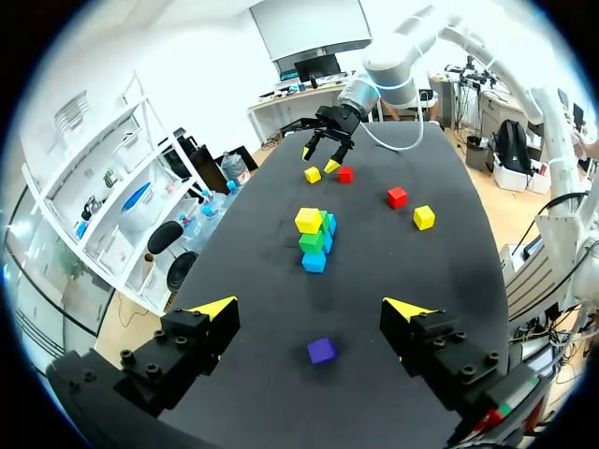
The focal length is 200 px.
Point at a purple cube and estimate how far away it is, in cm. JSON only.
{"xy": [321, 351], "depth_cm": 22.1}
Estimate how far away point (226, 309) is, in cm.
8.6
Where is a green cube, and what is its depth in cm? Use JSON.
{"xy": [311, 242], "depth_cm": 31.1}
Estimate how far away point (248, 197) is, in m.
0.576
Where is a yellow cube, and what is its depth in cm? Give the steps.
Location: (309, 220)
Edge pixels: (295, 220), (321, 220)
Size in pixels = 321 - 295 = 26 px
True size: about 4.2 cm
Distance = focal length * true size / size in pixels = 200 * 4.2 / 26 = 32.3 cm
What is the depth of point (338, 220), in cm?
40.8
